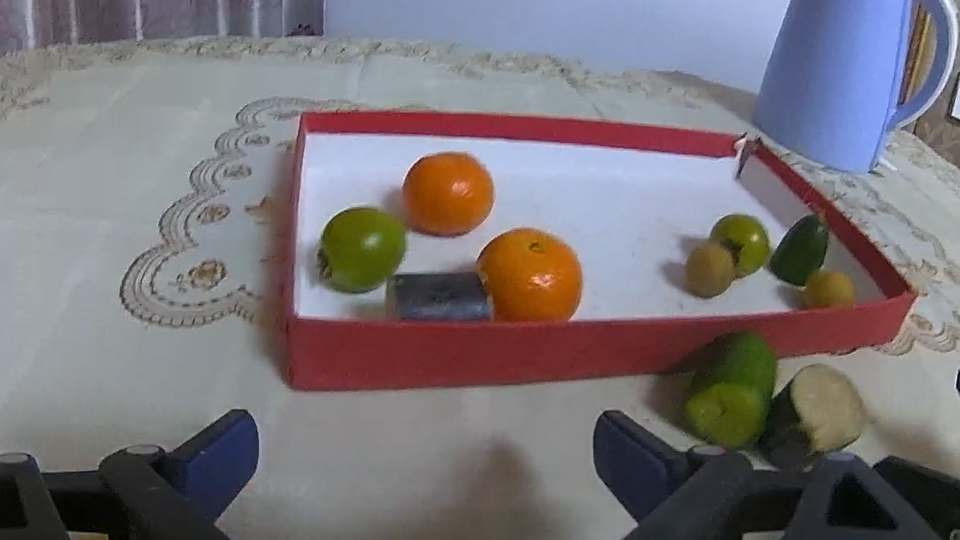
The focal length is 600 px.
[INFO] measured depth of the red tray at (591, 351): 20.5 centimeters.
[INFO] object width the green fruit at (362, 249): 3.6 centimeters.
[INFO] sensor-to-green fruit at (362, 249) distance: 23.9 centimeters.
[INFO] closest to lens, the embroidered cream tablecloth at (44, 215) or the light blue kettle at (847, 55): The embroidered cream tablecloth.
